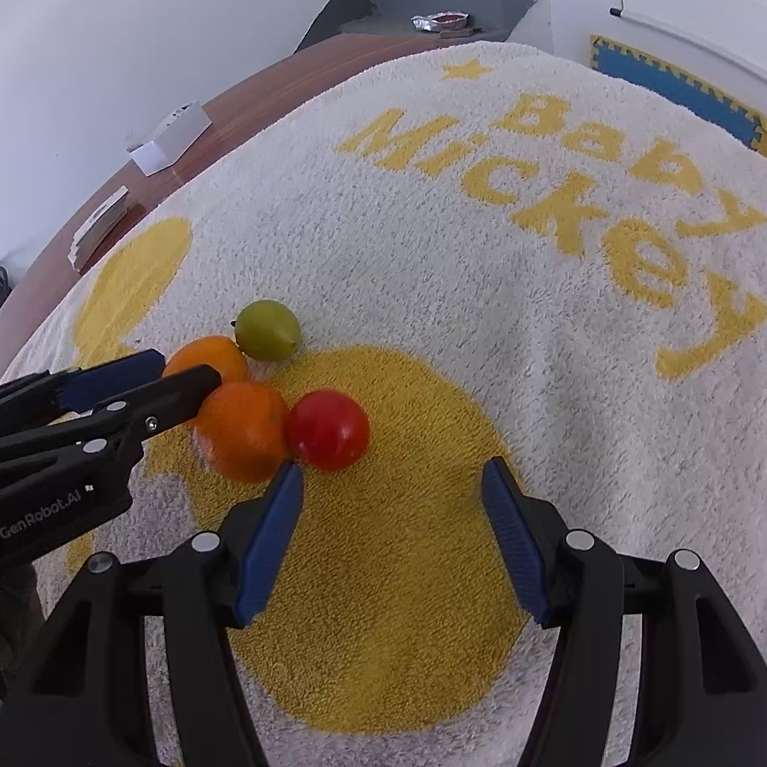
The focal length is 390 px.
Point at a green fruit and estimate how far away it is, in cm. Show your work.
Position in the image: (266, 326)
Edges: (267, 299), (267, 361)
Size in pixels = 361 - 299 = 62 px
True size ~ 2.7 cm
Distance = focal length * true size / size in pixels = 390 * 2.7 / 62 = 17.0 cm
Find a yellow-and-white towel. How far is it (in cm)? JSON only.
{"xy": [537, 264], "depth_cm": 15.7}
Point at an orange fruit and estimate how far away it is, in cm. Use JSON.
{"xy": [241, 419], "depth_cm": 12.4}
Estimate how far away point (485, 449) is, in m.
0.128
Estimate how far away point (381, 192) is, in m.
0.211
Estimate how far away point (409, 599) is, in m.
0.110
